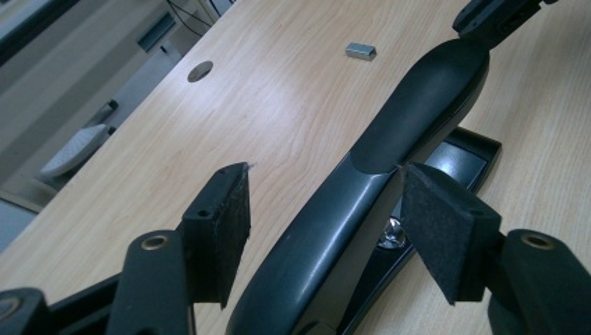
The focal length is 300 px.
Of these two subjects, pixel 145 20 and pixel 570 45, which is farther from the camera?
pixel 145 20

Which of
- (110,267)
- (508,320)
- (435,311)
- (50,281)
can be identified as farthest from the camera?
(50,281)

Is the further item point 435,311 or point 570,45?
point 570,45

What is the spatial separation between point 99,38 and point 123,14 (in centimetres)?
14.2

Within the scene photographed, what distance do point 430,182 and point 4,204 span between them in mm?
1511

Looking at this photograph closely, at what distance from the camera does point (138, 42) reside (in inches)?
53.52

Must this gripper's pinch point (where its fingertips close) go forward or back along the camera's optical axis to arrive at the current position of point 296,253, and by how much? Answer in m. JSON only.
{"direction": "forward", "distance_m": 0.038}

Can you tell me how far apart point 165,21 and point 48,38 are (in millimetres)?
473

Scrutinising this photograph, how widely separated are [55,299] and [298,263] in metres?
0.336

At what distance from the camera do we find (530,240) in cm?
6.5

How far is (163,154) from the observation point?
399 millimetres

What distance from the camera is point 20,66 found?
1074mm

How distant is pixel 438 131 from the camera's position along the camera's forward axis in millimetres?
148

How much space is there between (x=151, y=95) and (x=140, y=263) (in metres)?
0.519

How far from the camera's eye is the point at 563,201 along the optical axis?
189 millimetres

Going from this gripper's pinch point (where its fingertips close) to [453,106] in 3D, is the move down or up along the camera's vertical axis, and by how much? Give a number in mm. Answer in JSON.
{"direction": "up", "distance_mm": 37}

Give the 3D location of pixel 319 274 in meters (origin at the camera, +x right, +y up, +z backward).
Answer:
(0.011, -0.051, -0.143)

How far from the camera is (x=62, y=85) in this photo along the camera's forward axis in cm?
119.1

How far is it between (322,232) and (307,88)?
239 millimetres

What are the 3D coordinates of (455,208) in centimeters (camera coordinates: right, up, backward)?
(3.9, -1.0, -7.3)

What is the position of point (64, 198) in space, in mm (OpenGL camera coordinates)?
(-338, -46, -438)

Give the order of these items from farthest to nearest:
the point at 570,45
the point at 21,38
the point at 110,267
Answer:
the point at 21,38 → the point at 110,267 → the point at 570,45

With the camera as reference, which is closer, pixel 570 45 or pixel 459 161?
pixel 459 161

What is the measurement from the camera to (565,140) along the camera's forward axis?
20.9 centimetres

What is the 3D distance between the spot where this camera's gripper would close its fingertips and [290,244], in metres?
0.054

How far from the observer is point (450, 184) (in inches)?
3.32

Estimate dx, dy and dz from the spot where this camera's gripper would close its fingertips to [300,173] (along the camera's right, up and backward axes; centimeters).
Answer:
(-0.6, 0.1, -17.5)
